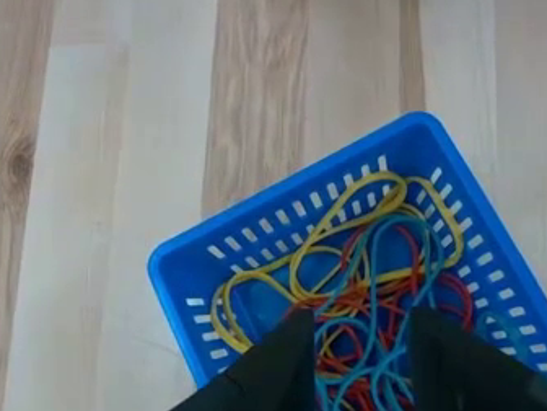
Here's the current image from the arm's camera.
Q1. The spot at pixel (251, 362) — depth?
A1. 3.1 inches

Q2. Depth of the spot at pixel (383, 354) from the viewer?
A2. 7.8 inches

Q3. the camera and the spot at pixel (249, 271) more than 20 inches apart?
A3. no

